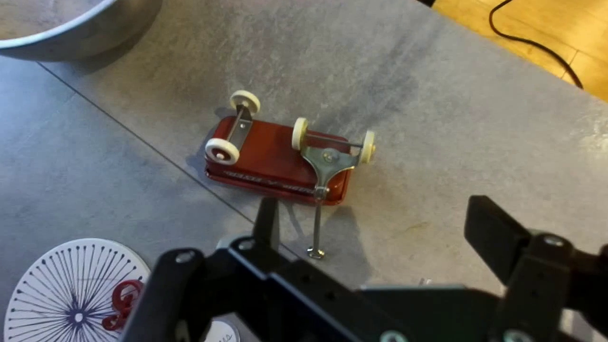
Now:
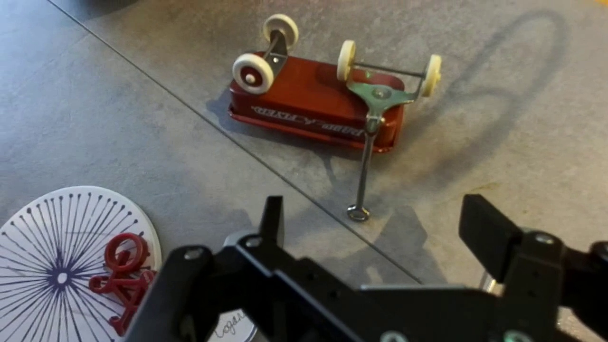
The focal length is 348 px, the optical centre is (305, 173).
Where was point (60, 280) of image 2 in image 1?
[77, 319]
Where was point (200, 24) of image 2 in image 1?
[175, 82]
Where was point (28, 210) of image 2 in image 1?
[43, 261]
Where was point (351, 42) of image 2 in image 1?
[303, 120]
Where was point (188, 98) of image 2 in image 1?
[170, 154]
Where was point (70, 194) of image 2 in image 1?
[77, 247]
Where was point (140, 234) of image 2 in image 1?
[139, 279]
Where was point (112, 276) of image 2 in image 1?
[120, 316]
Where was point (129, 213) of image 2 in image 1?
[128, 260]
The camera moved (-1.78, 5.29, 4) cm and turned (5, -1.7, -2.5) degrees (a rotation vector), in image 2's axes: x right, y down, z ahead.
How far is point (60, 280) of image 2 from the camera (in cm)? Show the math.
Match in image 1: (77, 319)
Lens distortion: small
Corrected for the turn = (77, 319) rotated by (-5, 1.7, 2.5) degrees = (76, 343)
Parallax in y = 343 − 280 = 63 px
Pixels from centre = 343 − 173 = 170 px
Depth = (focal length × move down − pixels from centre × move ahead) ÷ parallax = (348 × 5.29 − 170 × 4) ÷ 63 = (1840.92 − 680) ÷ 63 = 1160.92 ÷ 63 = 18.4 cm
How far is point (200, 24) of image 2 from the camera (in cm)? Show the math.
Match in image 1: (175, 82)
Lens distortion: small
Corrected for the turn = (175, 82) rotated by (-5, 1.7, 2.5) degrees = (192, 109)
Parallax in y = 109 − 24 = 85 px
Pixels from centre = 109 − 173 = -64 px
Depth = (focal length × move down − pixels from centre × move ahead) ÷ parallax = (348 × 5.29 − (-64) × 4) ÷ 85 = (1840.92 − (-256)) ÷ 85 = 2096.92 ÷ 85 = 24.7 cm
